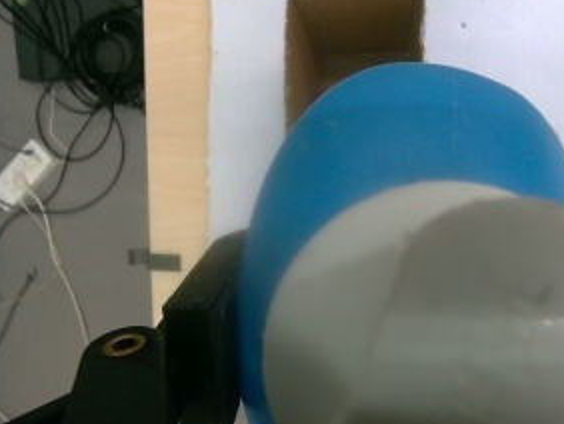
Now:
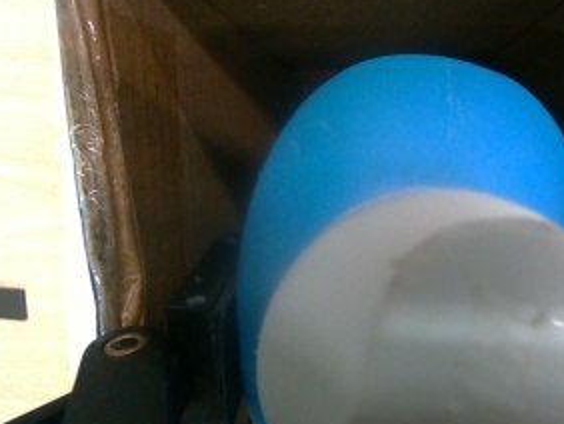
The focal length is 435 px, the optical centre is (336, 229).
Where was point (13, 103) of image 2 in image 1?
[180, 159]
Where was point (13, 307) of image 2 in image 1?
[173, 263]
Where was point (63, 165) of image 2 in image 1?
[204, 189]
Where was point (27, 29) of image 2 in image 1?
[190, 124]
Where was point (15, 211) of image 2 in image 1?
[178, 213]
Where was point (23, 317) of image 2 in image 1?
[178, 268]
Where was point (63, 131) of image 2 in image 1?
[205, 172]
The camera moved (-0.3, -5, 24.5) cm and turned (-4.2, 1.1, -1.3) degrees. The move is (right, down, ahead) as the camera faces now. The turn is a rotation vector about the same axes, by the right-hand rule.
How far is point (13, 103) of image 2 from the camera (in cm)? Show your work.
Same point in image 1: (180, 159)
Lens distortion: small
Without the rotation = (180, 159) rotated by (4.2, -1.1, 1.3) degrees = (170, 121)
Disparity in x = 170 - 13 = 157 px
Pixels from centre = 170 - 336 = -166 px
Depth = (focal length × move right - pixels from centre × move ahead) / disparity = (435 × (-0.3) - (-166) × 24.5) / 157 = (-130.5 - (-4067)) / 157 = 3936.5 / 157 = 25.1 cm
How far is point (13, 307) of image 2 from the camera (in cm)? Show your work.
Same point in image 1: (173, 263)
Lens distortion: small
Without the rotation = (173, 263) rotated by (4.2, -1.1, 1.3) degrees = (163, 227)
Disparity in x = 163 - 13 = 150 px
Pixels from centre = 163 - 336 = -173 px
Depth = (focal length × move right - pixels from centre × move ahead) / disparity = (435 × (-0.3) - (-173) × 24.5) / 150 = (-130.5 - (-4238.5)) / 150 = 4108 / 150 = 27.4 cm
